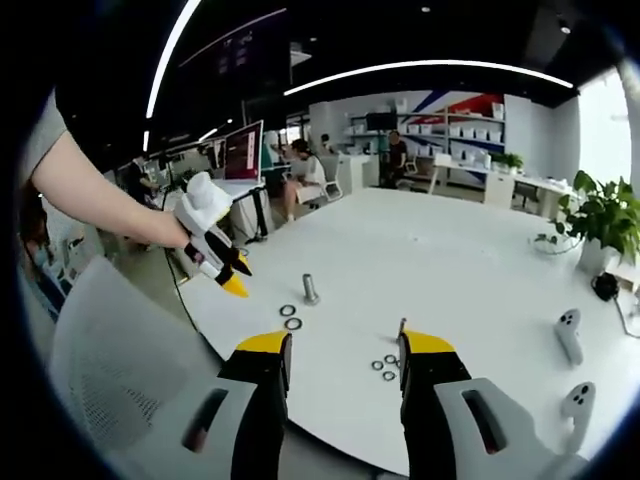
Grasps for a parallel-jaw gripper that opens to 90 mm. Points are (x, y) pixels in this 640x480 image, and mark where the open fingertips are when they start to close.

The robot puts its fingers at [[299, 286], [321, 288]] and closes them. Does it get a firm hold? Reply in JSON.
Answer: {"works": true}

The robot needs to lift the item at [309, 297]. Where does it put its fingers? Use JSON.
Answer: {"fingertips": [[301, 295], [319, 283]]}

